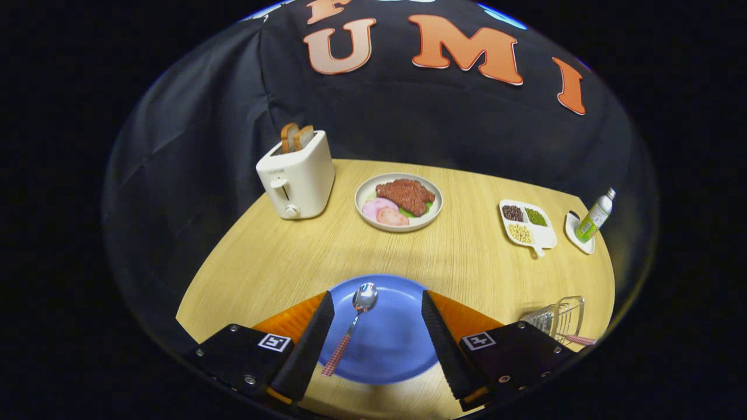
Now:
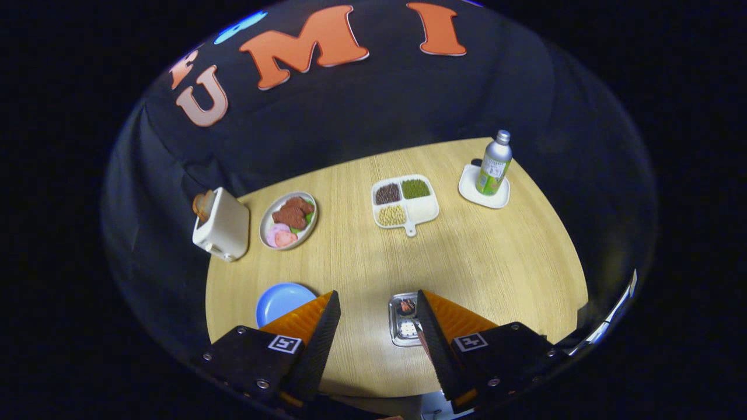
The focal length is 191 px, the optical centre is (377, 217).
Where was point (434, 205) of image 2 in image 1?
[552, 236]
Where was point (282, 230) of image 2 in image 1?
[389, 207]
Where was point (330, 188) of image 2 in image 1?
[448, 188]
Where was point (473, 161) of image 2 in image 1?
[570, 211]
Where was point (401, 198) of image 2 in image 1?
[527, 221]
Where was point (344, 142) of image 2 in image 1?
[464, 152]
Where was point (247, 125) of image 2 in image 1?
[376, 90]
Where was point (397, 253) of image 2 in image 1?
[524, 270]
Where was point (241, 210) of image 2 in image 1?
[330, 167]
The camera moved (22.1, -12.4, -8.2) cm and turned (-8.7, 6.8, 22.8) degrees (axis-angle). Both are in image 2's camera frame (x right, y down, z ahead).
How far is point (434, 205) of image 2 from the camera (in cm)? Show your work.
Same point in image 1: (552, 236)
Lens distortion: too large to triangulate
Depth by eye ≈ 43.5 cm
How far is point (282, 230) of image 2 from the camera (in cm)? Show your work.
Same point in image 1: (389, 207)
Lens distortion: too large to triangulate
Depth by eye ≈ 48.4 cm
